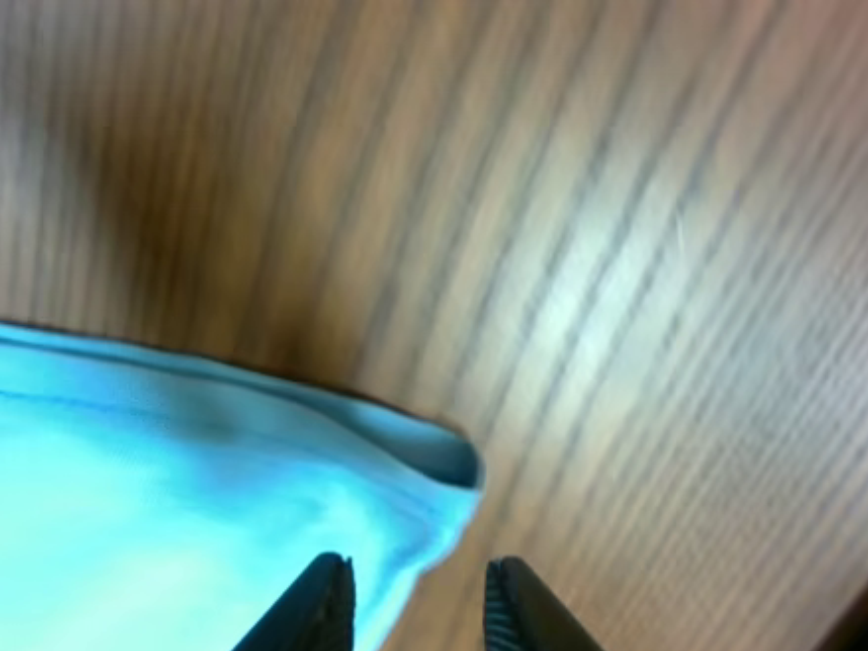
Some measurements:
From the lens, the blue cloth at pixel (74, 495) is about 11.8 centimeters away.
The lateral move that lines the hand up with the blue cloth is 6.4 centimeters left.
